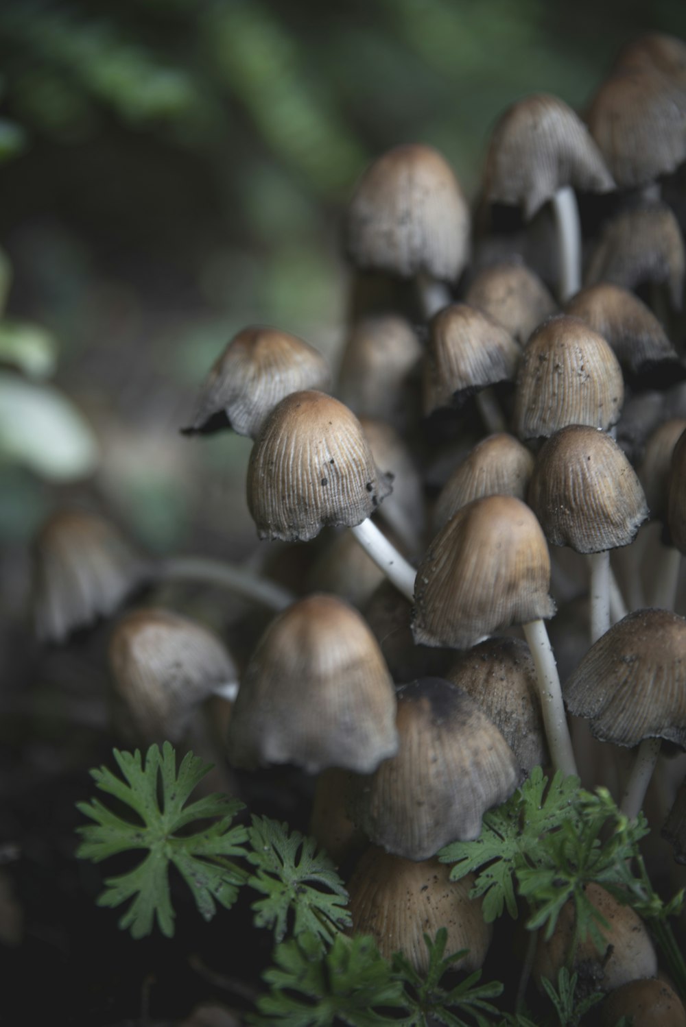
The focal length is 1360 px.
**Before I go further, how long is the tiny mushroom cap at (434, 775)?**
0.028 m.

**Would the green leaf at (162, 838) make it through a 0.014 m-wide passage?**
No.

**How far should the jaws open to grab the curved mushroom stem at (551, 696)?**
0.004 m.

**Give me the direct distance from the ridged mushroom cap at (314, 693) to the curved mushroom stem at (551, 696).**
0.049 m.

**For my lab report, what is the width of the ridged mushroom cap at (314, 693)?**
0.026 m.

